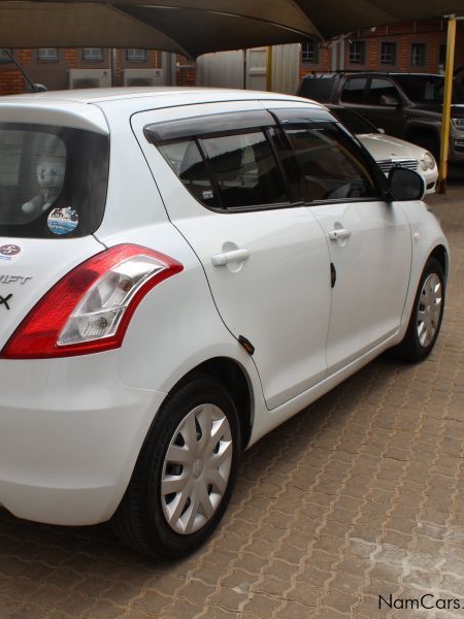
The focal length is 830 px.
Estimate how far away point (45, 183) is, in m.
2.83
